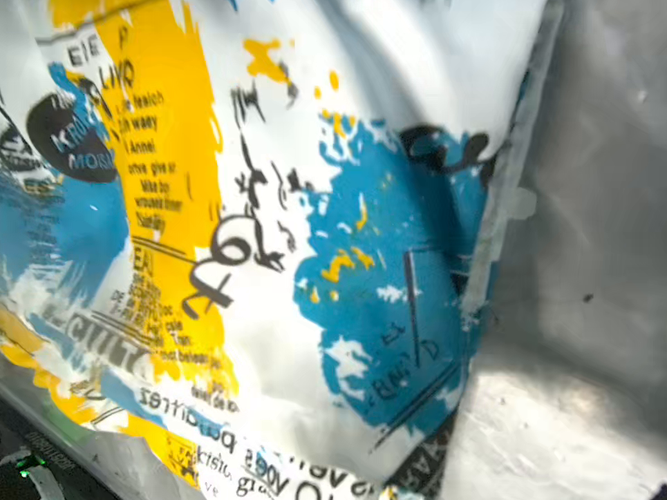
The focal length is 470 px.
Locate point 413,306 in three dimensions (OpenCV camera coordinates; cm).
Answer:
(1.8, 1.2, 9.9)

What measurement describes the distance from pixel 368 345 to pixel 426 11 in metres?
0.068

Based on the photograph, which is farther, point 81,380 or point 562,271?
point 81,380

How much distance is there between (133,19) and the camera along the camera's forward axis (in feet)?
0.460

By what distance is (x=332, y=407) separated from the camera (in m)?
0.113

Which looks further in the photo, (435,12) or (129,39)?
(129,39)

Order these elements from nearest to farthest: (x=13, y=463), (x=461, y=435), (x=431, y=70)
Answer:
(x=431, y=70) → (x=461, y=435) → (x=13, y=463)

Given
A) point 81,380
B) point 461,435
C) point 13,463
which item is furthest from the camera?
point 13,463

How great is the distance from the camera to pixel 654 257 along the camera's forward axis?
100 mm

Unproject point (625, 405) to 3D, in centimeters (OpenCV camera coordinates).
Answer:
(7.6, 3.8, 10.7)

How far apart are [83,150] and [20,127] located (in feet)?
0.113

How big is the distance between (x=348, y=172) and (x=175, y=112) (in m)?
0.058

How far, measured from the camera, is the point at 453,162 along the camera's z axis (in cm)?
9.7

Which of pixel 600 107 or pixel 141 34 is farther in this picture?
pixel 141 34

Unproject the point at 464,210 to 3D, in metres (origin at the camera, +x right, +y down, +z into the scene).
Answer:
(0.029, -0.008, 0.098)

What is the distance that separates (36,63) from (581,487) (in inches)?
8.39

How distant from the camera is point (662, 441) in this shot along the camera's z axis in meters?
0.103

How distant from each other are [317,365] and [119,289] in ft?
0.301

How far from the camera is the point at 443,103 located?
0.096 metres

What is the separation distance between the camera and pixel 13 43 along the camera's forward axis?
0.597 ft

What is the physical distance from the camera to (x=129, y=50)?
14.4 centimetres

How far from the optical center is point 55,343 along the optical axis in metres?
0.203

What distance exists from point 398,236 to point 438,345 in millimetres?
24
